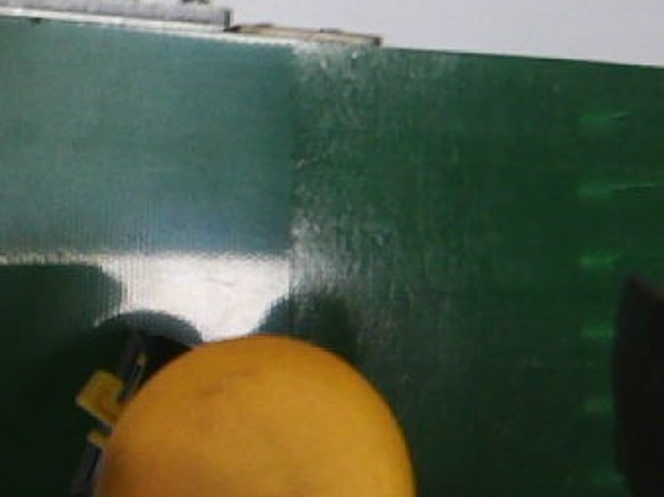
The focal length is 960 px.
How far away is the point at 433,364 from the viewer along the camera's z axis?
0.657 feet

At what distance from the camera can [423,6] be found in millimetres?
276

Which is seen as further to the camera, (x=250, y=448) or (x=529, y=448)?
(x=529, y=448)

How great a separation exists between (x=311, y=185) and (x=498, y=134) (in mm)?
43

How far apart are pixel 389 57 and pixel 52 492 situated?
107 mm

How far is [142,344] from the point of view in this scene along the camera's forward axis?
184mm

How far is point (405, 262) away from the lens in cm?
20.0

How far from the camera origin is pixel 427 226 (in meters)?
0.20

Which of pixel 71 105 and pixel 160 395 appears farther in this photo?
pixel 71 105

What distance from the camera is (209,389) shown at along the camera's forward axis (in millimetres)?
121

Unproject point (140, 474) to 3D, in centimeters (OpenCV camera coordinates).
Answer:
(-2.3, 2.7, 11.9)

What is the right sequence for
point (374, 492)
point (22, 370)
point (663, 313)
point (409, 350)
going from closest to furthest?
point (663, 313), point (374, 492), point (22, 370), point (409, 350)

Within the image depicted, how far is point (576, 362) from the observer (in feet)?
0.69

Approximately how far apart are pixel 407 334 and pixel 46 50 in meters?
0.09

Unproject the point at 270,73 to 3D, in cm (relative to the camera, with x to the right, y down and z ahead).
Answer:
(-1.2, -3.5, 19.3)

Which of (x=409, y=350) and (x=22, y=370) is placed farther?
(x=409, y=350)

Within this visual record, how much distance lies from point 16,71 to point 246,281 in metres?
0.06

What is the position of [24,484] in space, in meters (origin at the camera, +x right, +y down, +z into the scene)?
(-0.056, 0.042, 0.178)

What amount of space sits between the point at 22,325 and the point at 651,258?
0.13 meters

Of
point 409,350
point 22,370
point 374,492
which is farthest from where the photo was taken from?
point 409,350

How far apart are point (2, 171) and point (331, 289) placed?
6.8 cm

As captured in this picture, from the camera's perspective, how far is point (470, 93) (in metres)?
0.20

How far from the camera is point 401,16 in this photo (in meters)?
0.27
